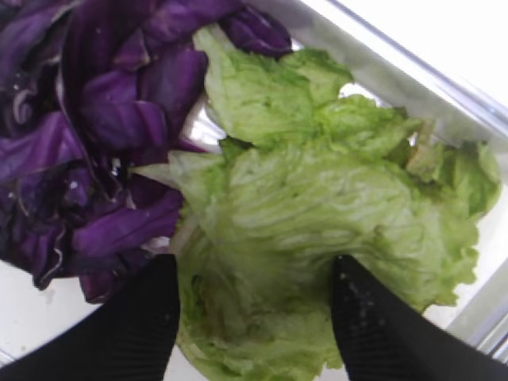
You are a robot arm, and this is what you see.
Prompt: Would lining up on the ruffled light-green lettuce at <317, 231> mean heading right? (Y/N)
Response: Y

